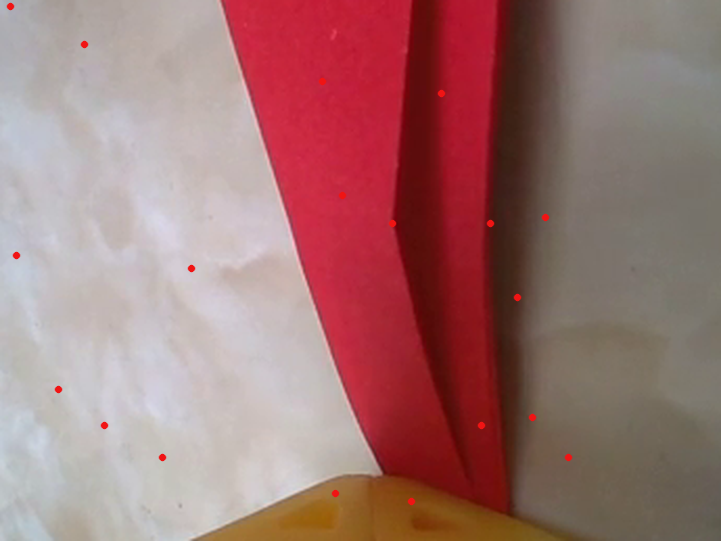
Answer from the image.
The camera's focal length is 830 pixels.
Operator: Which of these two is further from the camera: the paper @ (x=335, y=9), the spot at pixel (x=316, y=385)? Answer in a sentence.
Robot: The farther one is the spot at pixel (x=316, y=385).
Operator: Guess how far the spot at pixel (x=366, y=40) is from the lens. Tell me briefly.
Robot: 67 mm from the camera.
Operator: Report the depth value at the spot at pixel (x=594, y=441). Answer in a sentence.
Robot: It's roughly 69 mm from the lens.
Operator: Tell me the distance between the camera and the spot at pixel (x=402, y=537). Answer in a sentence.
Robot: It's about 77 mm away.
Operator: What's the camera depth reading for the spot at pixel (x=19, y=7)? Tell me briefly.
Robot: About 117 mm from the camera.
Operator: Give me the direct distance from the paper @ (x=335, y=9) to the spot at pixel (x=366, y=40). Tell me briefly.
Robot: About 4 mm apart.
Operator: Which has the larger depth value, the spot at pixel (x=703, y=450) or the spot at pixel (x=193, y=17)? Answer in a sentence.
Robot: The spot at pixel (x=193, y=17) is farther.
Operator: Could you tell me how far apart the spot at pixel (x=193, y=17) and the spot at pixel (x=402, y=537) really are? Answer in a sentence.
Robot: My estimate is 58 mm.
